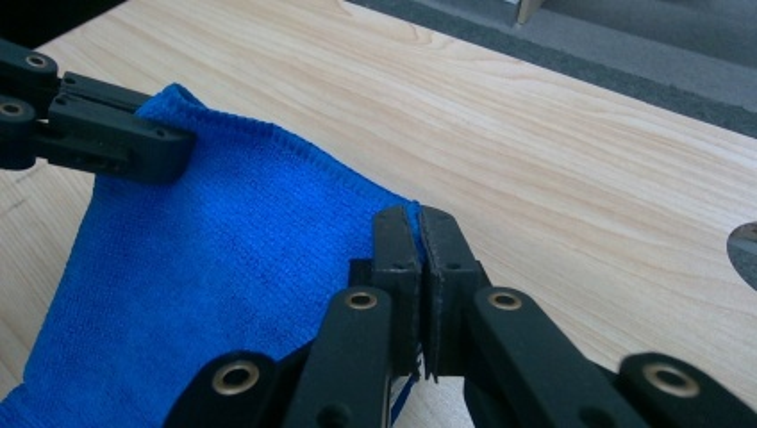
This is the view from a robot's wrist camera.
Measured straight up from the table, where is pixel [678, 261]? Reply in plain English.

It's 0.0 cm up.

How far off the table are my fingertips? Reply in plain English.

The drop is 8.9 cm.

